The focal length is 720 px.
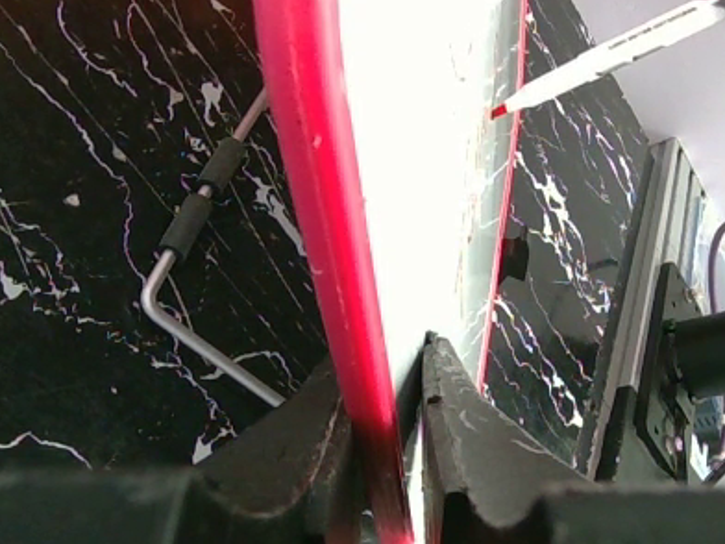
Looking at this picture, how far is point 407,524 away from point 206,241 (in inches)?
7.02

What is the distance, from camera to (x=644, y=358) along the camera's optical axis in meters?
0.510

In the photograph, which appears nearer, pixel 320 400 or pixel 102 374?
pixel 320 400

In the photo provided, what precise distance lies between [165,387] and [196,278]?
0.140 ft

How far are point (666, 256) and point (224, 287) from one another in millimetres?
468

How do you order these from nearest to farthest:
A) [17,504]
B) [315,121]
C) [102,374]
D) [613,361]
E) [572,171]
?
[17,504] → [315,121] → [102,374] → [613,361] → [572,171]

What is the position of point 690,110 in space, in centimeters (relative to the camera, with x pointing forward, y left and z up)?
(73.2, -34.3, 16.9)

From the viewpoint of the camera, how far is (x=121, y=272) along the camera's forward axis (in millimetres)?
247

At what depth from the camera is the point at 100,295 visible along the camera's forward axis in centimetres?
23.9

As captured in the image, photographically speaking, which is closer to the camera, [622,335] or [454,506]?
[454,506]

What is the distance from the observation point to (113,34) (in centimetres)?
27.1

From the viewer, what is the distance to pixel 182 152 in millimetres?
279

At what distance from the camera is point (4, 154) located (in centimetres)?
22.9

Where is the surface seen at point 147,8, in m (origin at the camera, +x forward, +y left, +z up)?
(0.286, 0.085, 0.104)

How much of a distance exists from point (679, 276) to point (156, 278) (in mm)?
488

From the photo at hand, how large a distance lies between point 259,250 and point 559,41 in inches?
16.51

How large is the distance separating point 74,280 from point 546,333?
0.297m

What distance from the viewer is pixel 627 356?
504 mm

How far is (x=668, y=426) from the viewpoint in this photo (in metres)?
0.507

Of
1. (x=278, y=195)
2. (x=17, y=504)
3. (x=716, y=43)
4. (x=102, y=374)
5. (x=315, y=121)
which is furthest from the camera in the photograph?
(x=716, y=43)

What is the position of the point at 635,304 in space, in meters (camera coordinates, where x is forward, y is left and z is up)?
(0.547, -0.211, -0.025)

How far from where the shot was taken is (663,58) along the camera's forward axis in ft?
2.324

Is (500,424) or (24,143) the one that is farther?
(24,143)
